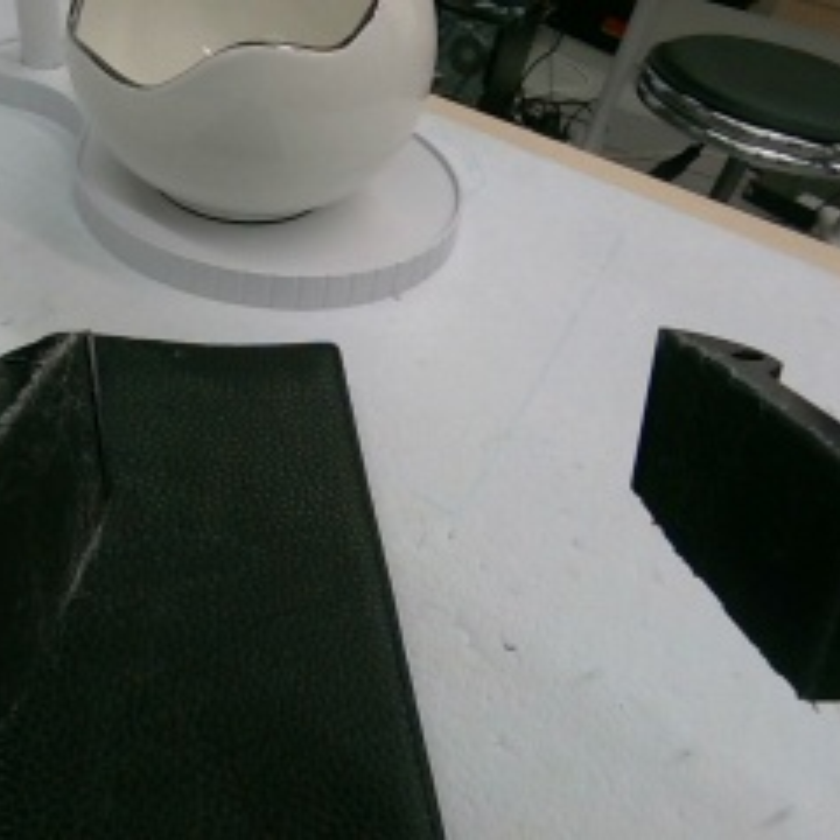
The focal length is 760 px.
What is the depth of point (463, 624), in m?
0.20
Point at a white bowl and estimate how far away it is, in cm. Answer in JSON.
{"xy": [253, 96], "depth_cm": 23.1}
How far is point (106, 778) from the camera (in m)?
0.15
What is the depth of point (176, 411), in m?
0.22
